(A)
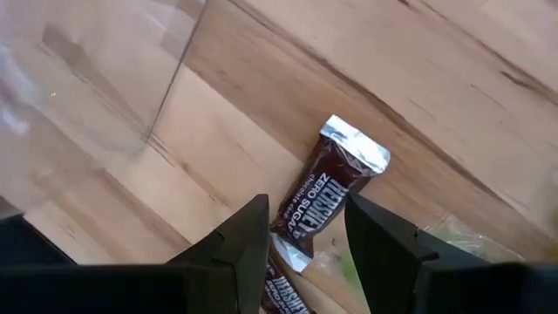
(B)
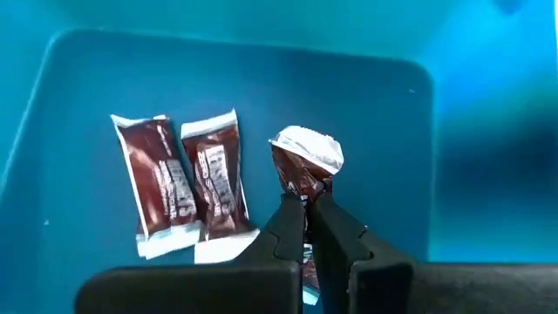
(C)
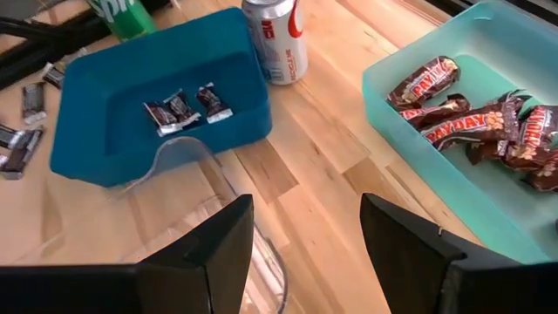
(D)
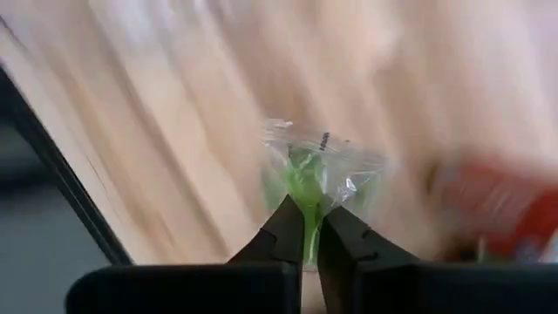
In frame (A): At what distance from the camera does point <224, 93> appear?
0.132 meters.
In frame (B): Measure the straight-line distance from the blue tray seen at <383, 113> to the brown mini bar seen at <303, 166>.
0.076 meters.
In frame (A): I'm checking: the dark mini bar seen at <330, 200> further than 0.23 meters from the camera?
No.
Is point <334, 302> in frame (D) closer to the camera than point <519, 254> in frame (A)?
Yes.
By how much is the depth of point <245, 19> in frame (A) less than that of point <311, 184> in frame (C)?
0.201 meters.
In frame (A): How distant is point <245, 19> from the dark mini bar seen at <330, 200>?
0.085 meters.
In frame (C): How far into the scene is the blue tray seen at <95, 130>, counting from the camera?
0.387 meters.
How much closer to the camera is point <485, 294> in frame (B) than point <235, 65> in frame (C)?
0.385 meters.
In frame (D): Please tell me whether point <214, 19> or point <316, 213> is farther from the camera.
Point <214, 19>.
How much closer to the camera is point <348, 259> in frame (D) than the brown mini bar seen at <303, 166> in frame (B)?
0.039 meters.
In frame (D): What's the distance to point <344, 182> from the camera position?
0.224 meters.
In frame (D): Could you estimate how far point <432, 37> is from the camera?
0.234 meters.
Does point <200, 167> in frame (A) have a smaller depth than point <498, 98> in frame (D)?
Yes.
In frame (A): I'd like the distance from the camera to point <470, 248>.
0.120 meters.
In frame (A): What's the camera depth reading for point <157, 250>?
0.179 meters.
